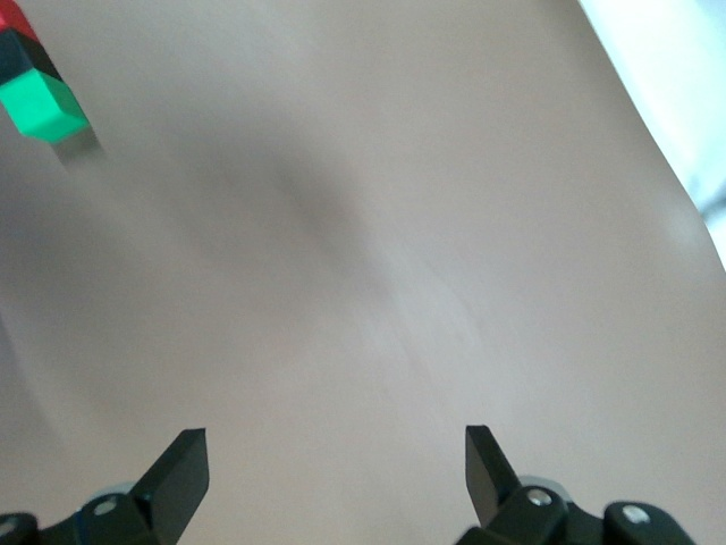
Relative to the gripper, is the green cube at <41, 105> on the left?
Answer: yes
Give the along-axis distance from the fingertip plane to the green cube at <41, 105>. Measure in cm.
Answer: 18 centimeters
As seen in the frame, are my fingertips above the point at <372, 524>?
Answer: yes
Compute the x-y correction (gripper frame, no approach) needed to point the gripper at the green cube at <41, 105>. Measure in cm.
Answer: left 23 centimeters; up 17 centimeters
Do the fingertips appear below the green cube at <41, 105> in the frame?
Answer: yes
